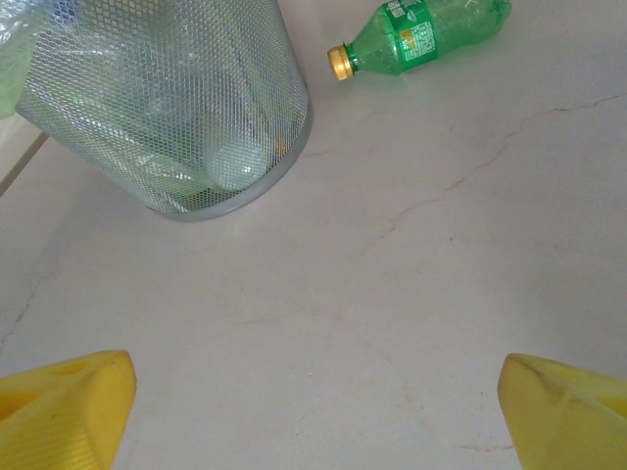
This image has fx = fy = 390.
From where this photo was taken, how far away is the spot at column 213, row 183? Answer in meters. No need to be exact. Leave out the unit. 0.33
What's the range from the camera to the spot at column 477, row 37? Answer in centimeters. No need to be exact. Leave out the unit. 34
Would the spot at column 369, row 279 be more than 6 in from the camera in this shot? yes
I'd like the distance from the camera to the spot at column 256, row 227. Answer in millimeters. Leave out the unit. 341
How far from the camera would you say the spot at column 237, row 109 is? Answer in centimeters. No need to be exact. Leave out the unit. 29
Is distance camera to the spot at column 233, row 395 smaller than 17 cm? no
